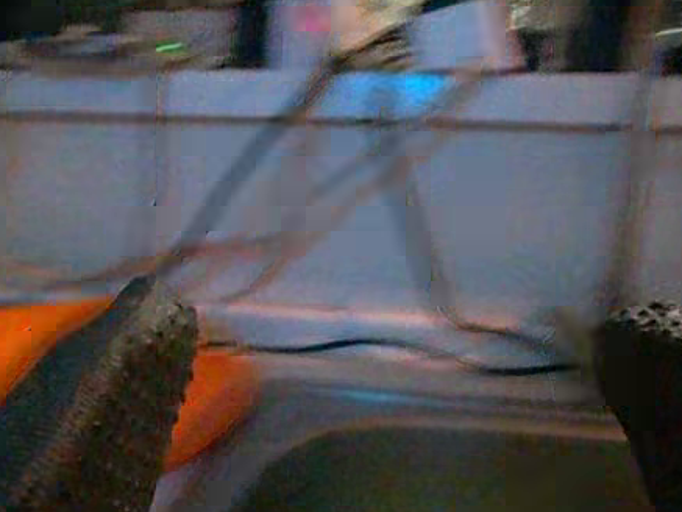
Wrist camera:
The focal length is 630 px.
Q1. the depth at pixel (241, 127)?
(1) 503 millimeters
(2) 720 millimeters
(3) 1030 millimeters
A1. (1) 503 millimeters

Q2. the camera and pixel (334, 231) less than 1000 millimeters apart?
(1) No
(2) Yes
A2. (2) Yes

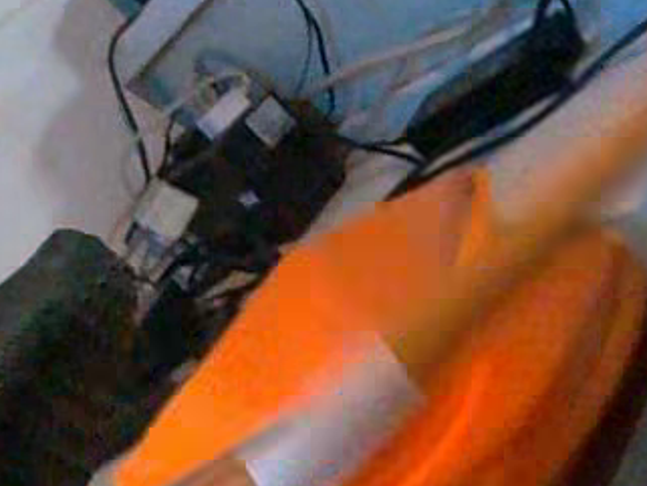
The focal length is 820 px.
Q3. the depth at pixel (545, 105)?
(1) 192 millimeters
(2) 310 millimeters
(3) 499 millimeters
A3. (3) 499 millimeters

Q4. the camera and pixel (438, 484) less than 400 millimeters apart?
(1) No
(2) Yes
A4. (2) Yes

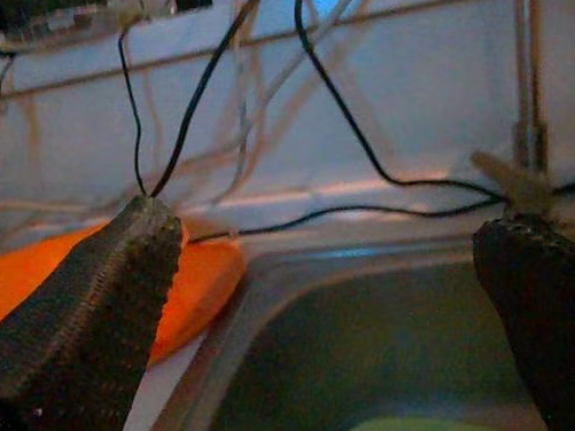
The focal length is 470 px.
Q5. the depth at pixel (418, 12)?
(1) 127 millimeters
(2) 72 millimeters
(3) 388 millimeters
(4) 222 millimeters
A5. (3) 388 millimeters

Q6. the camera and pixel (175, 56) less than 1000 millimeters apart?
(1) No
(2) Yes
A6. (2) Yes

